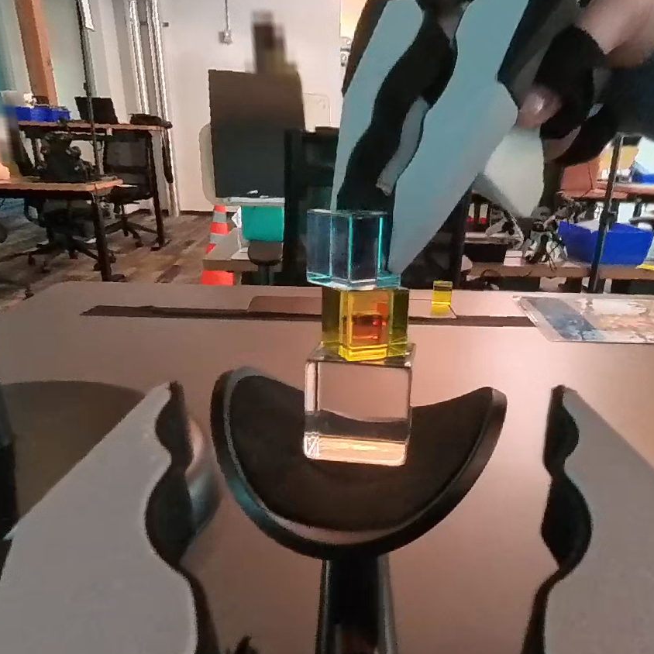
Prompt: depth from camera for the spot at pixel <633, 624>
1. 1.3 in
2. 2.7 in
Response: 2

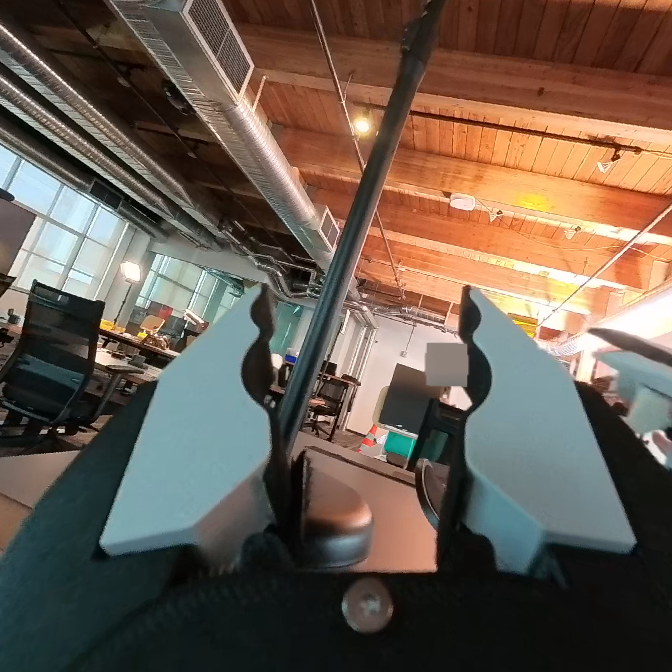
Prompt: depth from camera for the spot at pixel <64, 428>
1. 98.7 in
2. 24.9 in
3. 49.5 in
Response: 1

